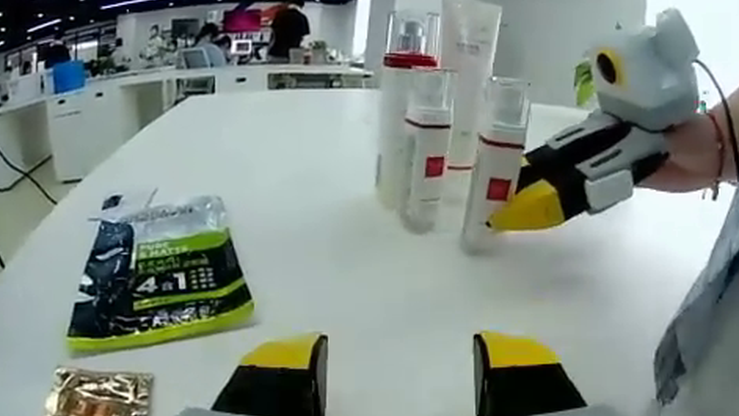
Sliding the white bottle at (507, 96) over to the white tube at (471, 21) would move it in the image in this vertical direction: up.
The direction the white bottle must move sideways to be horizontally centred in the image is left.
